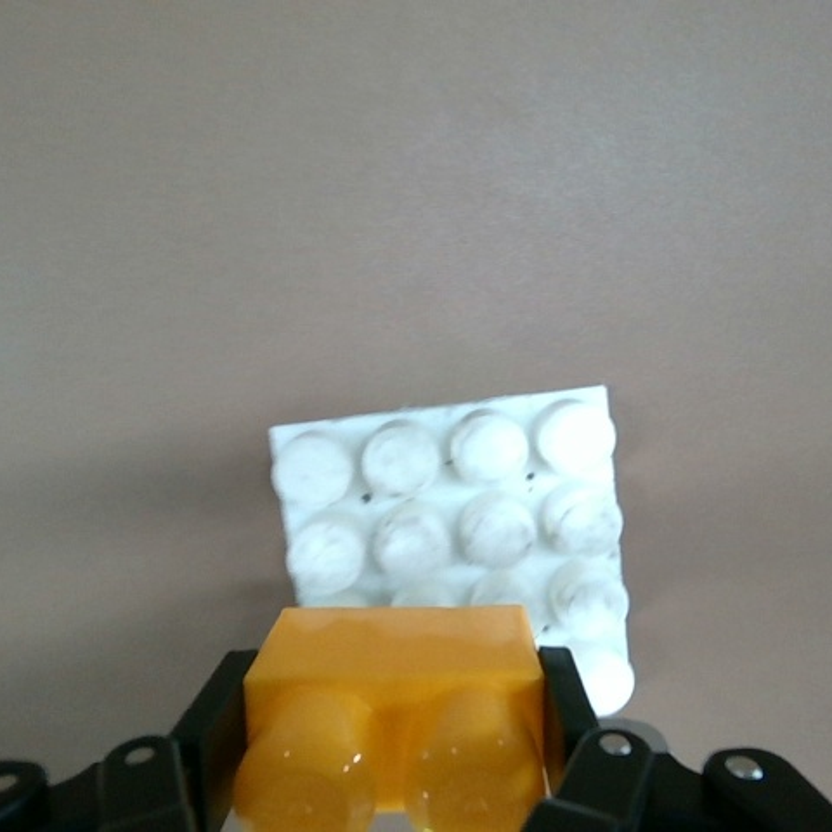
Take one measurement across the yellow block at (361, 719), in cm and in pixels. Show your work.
Physical size ≈ 6.2 cm
Edges: (247, 719), (541, 719)
Apparent size = 541 - 247 = 294 px
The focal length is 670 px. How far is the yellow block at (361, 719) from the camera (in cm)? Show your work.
Depth = focal length · physical size / apparent size = 670 · 6.2 / 294 = 14.1 cm
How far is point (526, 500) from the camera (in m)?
0.26
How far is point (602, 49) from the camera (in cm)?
24.0
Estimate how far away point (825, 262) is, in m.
0.26
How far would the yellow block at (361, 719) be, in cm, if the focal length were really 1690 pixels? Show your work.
Depth = focal length · physical size / apparent size = 1690 · 6.2 / 294 = 35.6 cm
